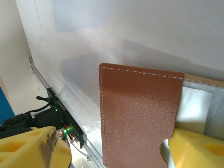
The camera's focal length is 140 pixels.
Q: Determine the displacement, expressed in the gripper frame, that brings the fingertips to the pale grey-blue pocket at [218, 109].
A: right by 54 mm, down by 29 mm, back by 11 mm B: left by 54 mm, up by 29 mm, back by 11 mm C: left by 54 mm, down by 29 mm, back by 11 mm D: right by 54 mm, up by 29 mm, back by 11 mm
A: D: right by 54 mm, up by 29 mm, back by 11 mm
